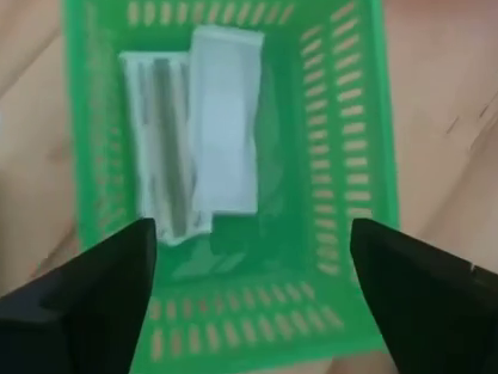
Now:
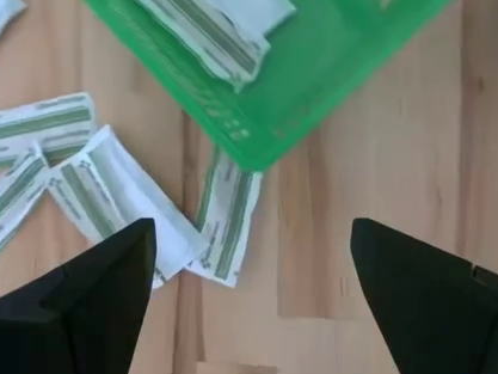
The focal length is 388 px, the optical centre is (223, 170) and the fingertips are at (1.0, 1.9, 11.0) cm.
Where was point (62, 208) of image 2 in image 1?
out of view
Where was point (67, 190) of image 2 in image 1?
out of view
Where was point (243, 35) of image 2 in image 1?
[195, 199]
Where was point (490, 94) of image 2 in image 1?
out of view
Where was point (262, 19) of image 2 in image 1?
[222, 197]
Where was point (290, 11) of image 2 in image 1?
[250, 212]
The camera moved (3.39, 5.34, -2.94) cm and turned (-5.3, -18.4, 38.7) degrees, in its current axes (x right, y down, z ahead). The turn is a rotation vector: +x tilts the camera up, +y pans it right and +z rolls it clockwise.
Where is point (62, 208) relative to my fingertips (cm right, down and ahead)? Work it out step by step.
In image 1: out of view, so can't triangulate
Depth: about 21.7 cm
Right of the camera = (x - centre x) * depth / focal length = (62 - 223) * 21.7 / 388 = -9.0 cm
Down from the camera = (y - centre y) * depth / focal length = (208 - 170) * 21.7 / 388 = 2.1 cm
Offset = (right, down, depth) - fingertips = (-9.0, 2.1, 21.7) - (1.0, 1.9, 11.0) = (-10.0, 0.2, 10.7) cm
Would closing now pinch that exact spot? no
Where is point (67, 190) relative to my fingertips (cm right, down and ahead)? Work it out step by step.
In image 1: out of view, so can't triangulate
Depth: about 21.7 cm
Right of the camera = (x - centre x) * depth / focal length = (67 - 223) * 21.7 / 388 = -8.7 cm
Down from the camera = (y - centre y) * depth / focal length = (190 - 170) * 21.7 / 388 = 1.1 cm
Offset = (right, down, depth) - fingertips = (-8.7, 1.1, 21.7) - (1.0, 1.9, 11.0) = (-9.7, -0.8, 10.7) cm
Would closing now pinch that exact spot? no
